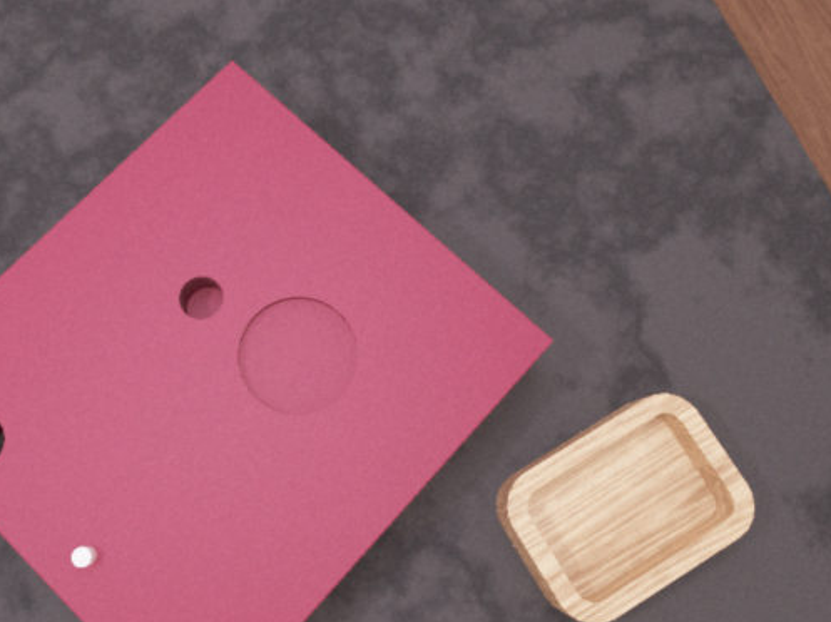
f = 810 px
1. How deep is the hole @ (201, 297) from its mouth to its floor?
0.020 metres
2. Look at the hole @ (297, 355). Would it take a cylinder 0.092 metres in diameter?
No
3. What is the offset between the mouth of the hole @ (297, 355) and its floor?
0.004 metres
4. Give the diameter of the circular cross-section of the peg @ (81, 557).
0.007 metres
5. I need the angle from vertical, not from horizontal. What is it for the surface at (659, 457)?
90°
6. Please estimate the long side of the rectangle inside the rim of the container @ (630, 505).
0.081 metres
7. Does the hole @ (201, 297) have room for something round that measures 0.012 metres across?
Yes
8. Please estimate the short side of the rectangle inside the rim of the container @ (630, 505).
0.052 metres
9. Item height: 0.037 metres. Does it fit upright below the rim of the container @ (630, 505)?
No
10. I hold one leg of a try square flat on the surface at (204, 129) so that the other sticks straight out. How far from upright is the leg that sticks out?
0°
